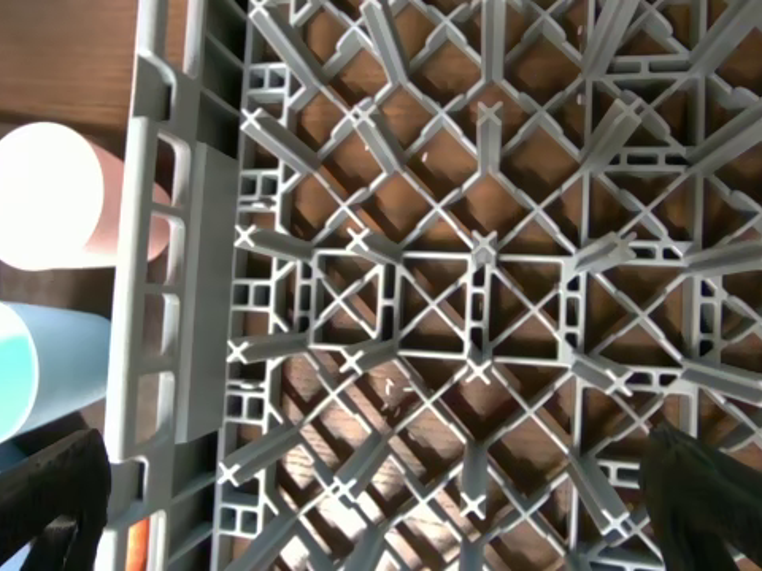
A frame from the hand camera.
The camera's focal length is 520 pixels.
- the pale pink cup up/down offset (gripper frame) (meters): up by 0.012
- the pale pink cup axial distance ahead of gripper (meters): 0.189
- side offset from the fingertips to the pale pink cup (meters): left by 0.170
